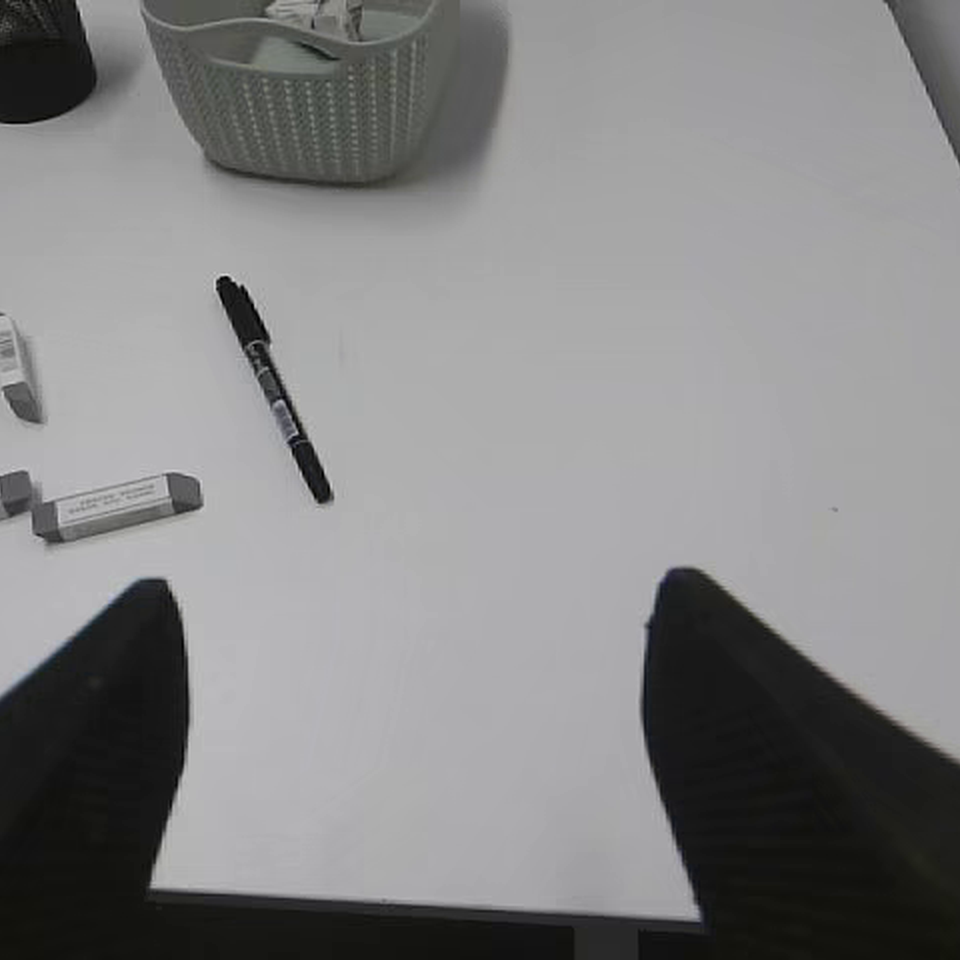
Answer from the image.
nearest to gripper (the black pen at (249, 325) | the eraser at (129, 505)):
The eraser.
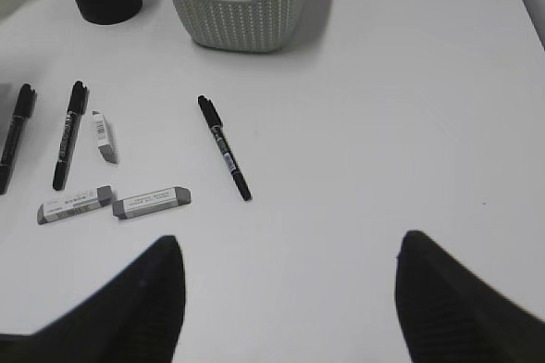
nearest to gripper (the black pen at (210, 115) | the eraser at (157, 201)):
The eraser.
